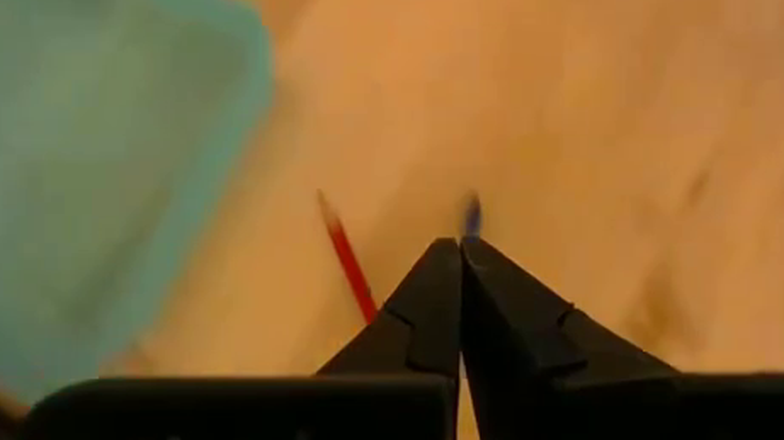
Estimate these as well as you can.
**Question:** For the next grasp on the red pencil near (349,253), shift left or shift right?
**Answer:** Left

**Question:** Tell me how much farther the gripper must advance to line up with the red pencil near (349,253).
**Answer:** 16.4 cm

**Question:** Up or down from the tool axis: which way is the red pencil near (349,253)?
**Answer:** Down

